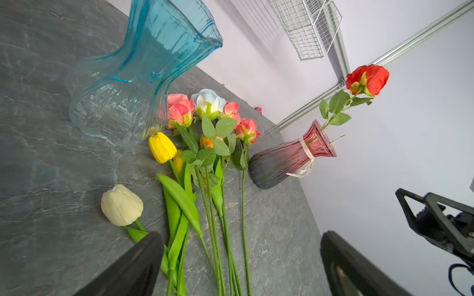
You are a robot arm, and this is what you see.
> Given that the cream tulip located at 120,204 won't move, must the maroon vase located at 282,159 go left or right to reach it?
Left
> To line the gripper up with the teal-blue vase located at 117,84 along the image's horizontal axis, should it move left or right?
Left
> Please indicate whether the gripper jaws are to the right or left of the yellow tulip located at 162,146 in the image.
Right
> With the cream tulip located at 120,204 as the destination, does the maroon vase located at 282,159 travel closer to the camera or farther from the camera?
Closer
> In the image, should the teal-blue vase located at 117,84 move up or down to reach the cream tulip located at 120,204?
Down
